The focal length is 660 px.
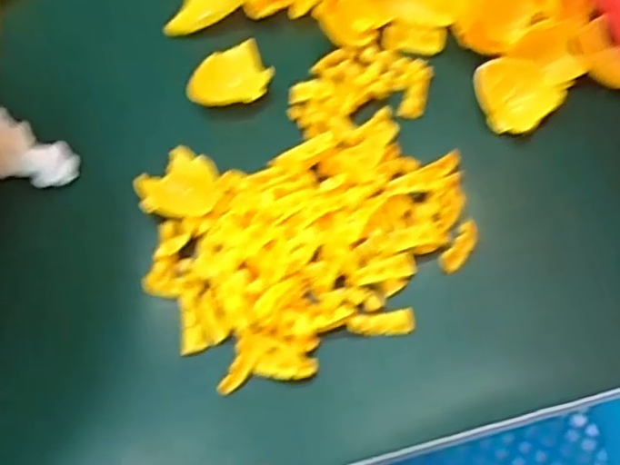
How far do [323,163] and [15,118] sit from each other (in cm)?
19.6

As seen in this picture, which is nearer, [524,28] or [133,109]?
[524,28]

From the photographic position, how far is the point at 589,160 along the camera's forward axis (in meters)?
0.405

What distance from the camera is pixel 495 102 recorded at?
37.3 centimetres

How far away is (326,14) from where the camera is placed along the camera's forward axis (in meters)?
0.402

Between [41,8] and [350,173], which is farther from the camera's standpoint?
[41,8]

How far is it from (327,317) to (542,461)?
7.42 inches

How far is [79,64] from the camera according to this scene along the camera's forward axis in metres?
0.448

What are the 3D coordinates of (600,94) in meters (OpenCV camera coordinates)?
(0.170, -0.081, 0.387)

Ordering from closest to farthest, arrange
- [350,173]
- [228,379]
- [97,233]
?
[228,379], [350,173], [97,233]

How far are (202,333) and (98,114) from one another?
0.210m

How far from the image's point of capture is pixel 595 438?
0.408 metres

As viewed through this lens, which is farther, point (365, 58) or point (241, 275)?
point (365, 58)

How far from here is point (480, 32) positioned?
38.8 centimetres

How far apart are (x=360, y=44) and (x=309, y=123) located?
65 mm

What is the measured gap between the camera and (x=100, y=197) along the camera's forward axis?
0.461 m

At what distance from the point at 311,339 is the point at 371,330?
29 mm

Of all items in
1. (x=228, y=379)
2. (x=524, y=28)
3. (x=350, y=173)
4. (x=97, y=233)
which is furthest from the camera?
(x=97, y=233)

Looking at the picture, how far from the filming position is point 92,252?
45.9 cm

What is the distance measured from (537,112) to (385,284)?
0.133m

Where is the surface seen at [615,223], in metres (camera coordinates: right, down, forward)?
(0.188, -0.005, 0.407)

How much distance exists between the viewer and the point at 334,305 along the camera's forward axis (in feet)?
1.060

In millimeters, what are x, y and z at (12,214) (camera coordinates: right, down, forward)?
(-177, -11, 394)
